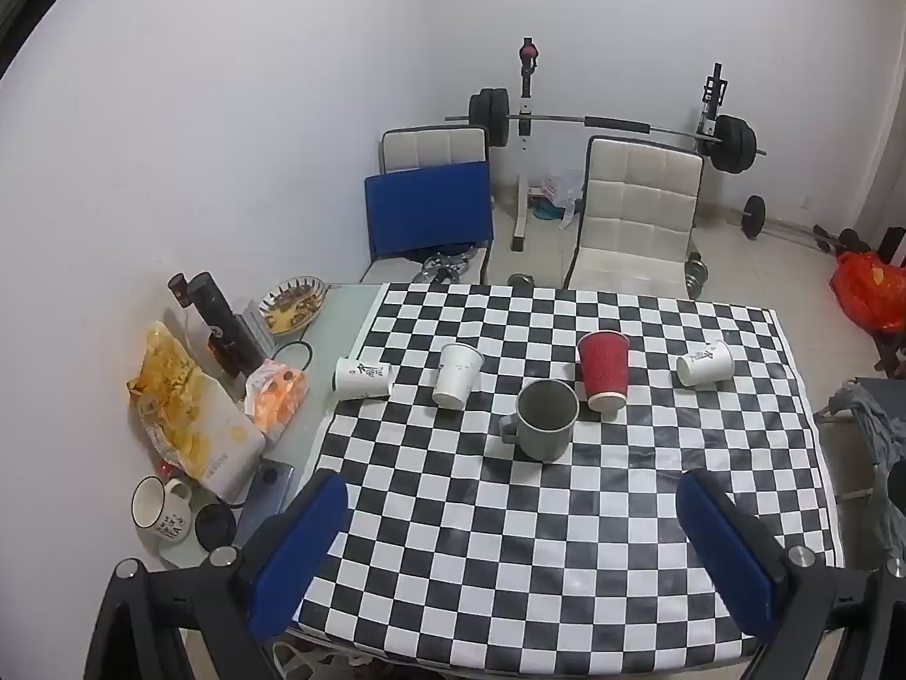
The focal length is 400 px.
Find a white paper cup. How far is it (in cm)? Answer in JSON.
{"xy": [458, 375], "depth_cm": 58.1}
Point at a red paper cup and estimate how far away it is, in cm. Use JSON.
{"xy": [605, 372], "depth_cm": 56.7}
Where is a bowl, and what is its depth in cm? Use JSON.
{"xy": [293, 305], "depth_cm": 75.0}
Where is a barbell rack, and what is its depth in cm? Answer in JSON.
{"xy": [611, 124], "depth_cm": 164.3}
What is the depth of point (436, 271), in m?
1.254
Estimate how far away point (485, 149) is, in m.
1.226
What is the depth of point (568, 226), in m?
2.133
